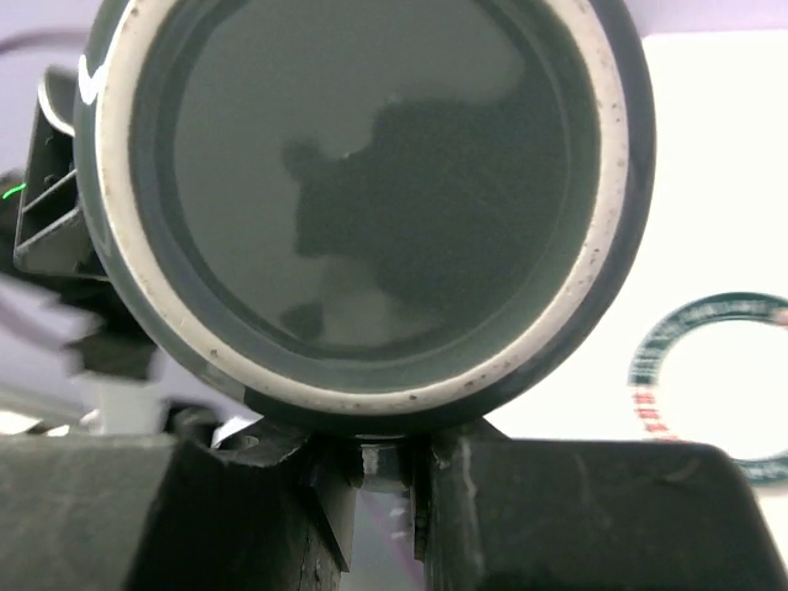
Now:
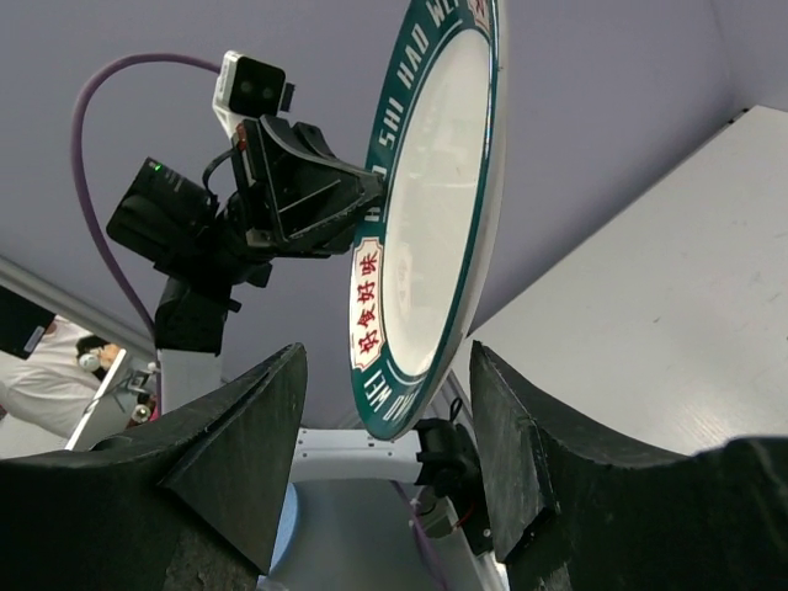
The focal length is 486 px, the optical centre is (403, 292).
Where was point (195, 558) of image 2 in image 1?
on the gripper
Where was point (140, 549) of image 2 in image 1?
on the gripper
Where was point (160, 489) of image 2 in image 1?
on the gripper
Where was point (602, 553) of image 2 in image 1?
on the gripper
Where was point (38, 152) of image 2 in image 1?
out of view
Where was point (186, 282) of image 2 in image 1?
moved
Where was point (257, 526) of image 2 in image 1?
on the gripper
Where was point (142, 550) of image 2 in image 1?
on the gripper
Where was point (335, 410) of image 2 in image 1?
hidden
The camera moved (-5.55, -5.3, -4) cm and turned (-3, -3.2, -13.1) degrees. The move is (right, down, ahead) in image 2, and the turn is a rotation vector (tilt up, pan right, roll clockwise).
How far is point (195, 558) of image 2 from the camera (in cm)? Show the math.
Match in image 1: it moves with the camera, so can't triangulate
Estimated depth ~ 7.3 cm
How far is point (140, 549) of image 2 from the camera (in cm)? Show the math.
Match in image 1: it moves with the camera, so can't triangulate
Estimated depth ~ 6.1 cm
